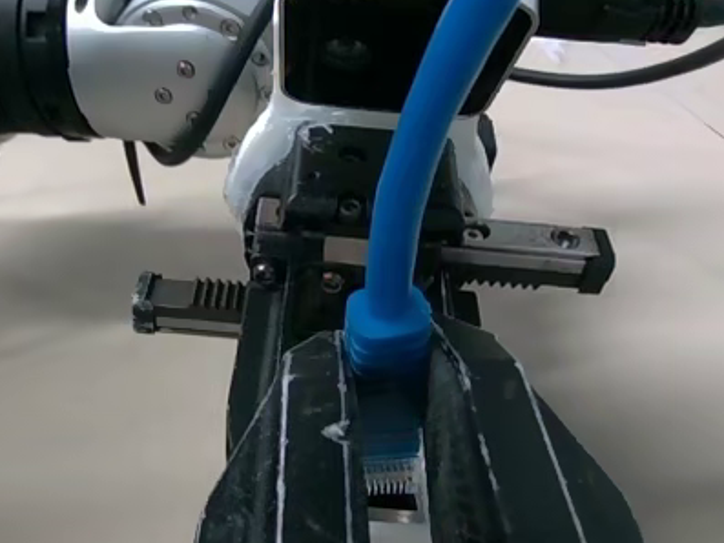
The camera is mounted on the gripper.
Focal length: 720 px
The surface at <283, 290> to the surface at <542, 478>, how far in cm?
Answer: 8.5cm
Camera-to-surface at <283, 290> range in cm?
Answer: 14.2cm
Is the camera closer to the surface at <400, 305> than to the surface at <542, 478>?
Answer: no
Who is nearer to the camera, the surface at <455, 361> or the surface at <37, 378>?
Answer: the surface at <455, 361>
